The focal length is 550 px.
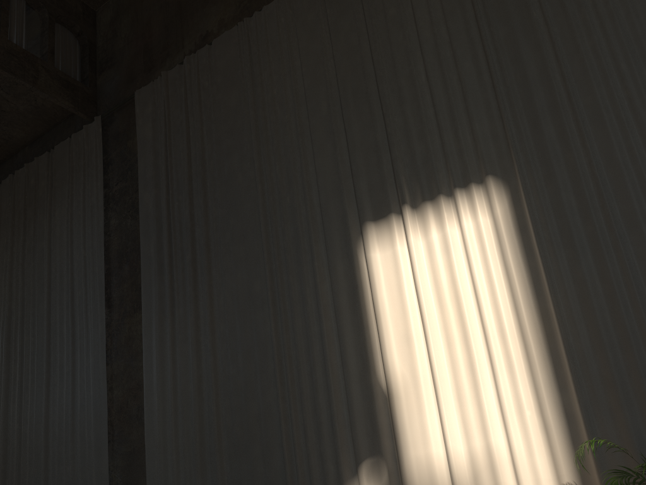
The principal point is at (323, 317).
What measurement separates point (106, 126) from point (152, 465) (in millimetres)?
6669

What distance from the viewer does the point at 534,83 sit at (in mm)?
6204

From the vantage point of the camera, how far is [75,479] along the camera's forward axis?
9211 millimetres

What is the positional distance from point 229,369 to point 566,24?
5892 millimetres

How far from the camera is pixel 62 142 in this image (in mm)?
11301

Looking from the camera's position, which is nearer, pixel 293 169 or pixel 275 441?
pixel 275 441

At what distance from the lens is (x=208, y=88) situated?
9184 mm

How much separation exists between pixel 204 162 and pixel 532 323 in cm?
575

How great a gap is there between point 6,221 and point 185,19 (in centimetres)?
573

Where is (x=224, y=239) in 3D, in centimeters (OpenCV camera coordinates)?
(-147, -118, 834)

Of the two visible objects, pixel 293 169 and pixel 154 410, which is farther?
pixel 154 410

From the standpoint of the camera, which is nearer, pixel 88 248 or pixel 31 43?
pixel 88 248

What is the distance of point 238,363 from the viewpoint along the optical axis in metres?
7.79

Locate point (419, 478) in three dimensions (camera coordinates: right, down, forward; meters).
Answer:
(1.07, 1.77, 6.10)

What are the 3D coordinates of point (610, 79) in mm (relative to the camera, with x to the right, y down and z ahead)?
(2988, -2475, 5765)

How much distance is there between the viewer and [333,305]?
7.19 m

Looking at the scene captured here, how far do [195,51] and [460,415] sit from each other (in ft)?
25.7

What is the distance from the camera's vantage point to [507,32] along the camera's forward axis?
21.3ft

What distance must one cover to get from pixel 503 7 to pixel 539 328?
3873mm

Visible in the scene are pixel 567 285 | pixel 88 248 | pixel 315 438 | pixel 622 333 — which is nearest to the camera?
pixel 622 333

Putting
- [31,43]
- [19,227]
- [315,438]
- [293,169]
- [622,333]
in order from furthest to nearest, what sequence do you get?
1. [31,43]
2. [19,227]
3. [293,169]
4. [315,438]
5. [622,333]

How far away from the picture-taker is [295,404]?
713 cm

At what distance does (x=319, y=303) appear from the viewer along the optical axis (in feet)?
23.5
